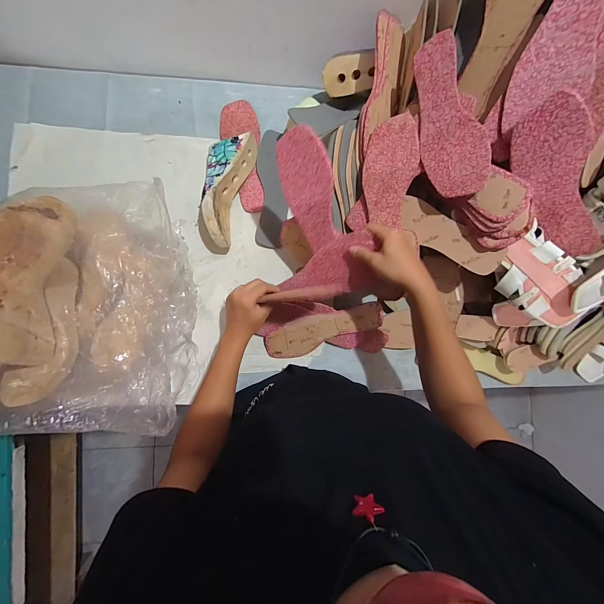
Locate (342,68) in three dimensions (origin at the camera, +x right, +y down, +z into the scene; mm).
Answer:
(79, -457, 518)

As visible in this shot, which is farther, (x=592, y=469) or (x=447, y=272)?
(x=592, y=469)

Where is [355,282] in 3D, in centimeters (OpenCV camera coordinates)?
(9.0, -3.3, 44.6)

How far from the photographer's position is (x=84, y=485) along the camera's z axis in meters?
1.169

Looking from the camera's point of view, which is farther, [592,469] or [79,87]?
[592,469]

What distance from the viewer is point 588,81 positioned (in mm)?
327

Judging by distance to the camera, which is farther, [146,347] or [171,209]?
[171,209]

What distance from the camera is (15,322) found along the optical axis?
0.318 metres

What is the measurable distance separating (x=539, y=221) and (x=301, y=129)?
0.392 meters

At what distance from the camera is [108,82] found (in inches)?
21.88

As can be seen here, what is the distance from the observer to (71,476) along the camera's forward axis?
1012mm

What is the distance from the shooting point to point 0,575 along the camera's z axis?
605mm

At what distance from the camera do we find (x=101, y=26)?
54.3 centimetres

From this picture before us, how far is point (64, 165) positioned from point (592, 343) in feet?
3.958

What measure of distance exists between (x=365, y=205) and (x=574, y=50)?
0.300m

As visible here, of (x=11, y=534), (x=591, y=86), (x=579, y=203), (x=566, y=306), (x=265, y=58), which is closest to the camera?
(x=591, y=86)

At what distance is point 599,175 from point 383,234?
0.344 meters

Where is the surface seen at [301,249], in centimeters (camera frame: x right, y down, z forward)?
(0.0, -9.9, 50.1)

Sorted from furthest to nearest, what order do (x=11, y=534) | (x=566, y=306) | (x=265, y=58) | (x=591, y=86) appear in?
1. (x=11, y=534)
2. (x=265, y=58)
3. (x=566, y=306)
4. (x=591, y=86)

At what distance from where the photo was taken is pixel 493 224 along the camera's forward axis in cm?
38.9

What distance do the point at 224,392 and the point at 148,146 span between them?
1.724 feet

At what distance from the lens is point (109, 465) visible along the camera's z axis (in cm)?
121.9

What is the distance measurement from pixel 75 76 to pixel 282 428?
813 mm
